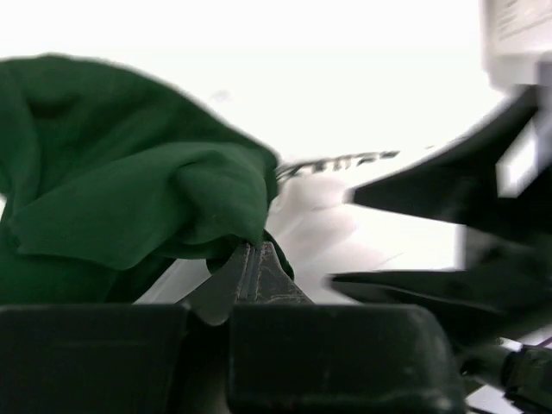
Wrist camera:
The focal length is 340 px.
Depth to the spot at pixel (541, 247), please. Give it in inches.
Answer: 6.0
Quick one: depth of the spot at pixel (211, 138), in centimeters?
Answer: 25.6
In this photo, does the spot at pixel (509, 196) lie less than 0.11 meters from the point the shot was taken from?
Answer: No
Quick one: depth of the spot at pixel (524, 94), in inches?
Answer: 6.5
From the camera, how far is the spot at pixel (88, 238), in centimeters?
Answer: 19.8
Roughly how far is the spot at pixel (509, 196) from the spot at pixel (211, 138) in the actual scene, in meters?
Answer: 0.195
